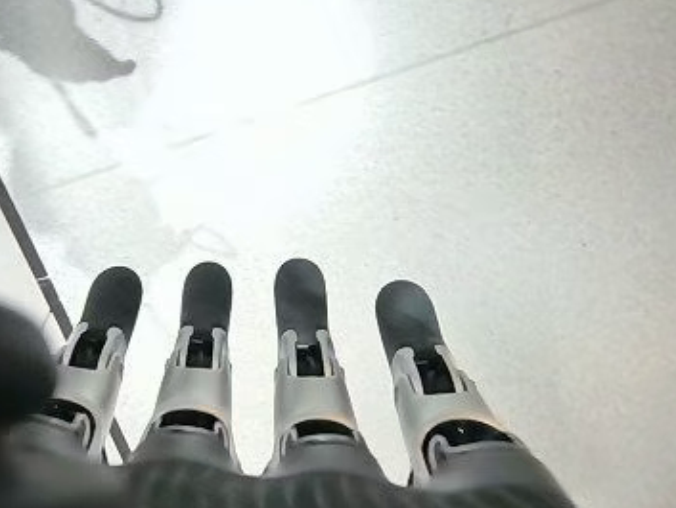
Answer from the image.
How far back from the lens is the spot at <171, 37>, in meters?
0.536 meters
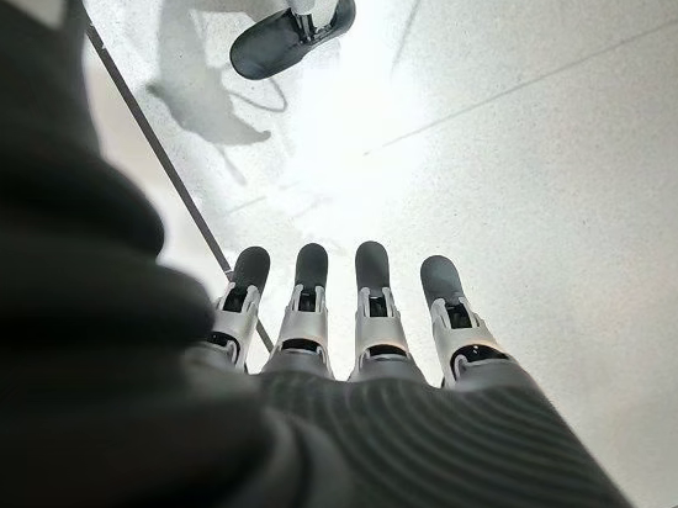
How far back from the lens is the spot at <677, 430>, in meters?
0.823 meters
